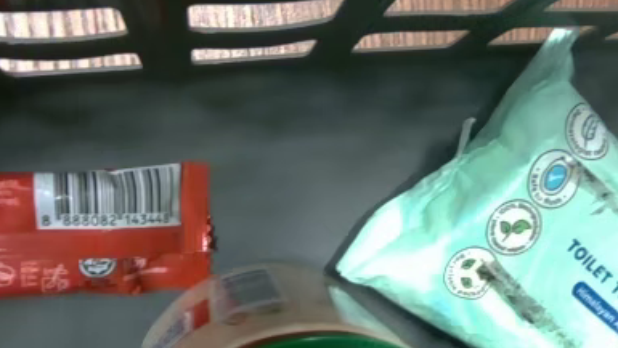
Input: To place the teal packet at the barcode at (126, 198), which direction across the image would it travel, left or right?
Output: left
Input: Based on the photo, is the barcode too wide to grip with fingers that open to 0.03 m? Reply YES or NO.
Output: NO
